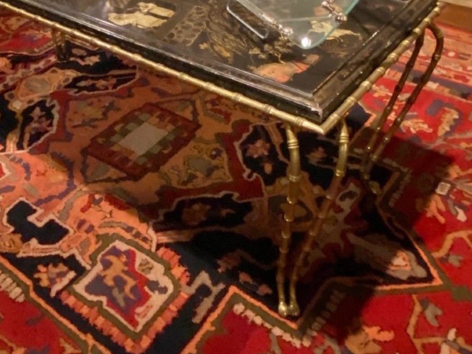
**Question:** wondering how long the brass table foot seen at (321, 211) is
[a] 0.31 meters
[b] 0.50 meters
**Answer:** a

